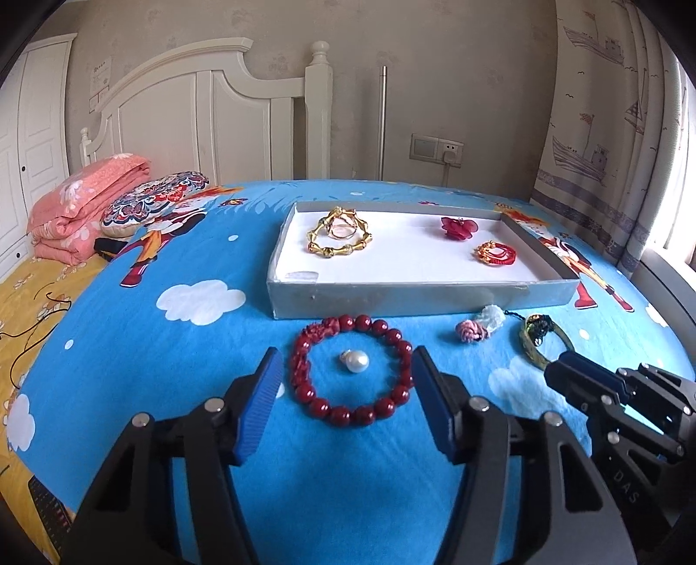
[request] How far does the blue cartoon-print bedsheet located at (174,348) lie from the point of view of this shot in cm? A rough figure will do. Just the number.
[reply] 16
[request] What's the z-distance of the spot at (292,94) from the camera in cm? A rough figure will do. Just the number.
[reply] 67
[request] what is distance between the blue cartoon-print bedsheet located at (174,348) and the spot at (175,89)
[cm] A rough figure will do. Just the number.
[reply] 110
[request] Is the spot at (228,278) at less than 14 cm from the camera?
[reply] no
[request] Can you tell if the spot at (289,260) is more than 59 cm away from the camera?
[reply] no
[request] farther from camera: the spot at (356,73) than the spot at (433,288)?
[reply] yes
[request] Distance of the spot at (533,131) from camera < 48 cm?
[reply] no
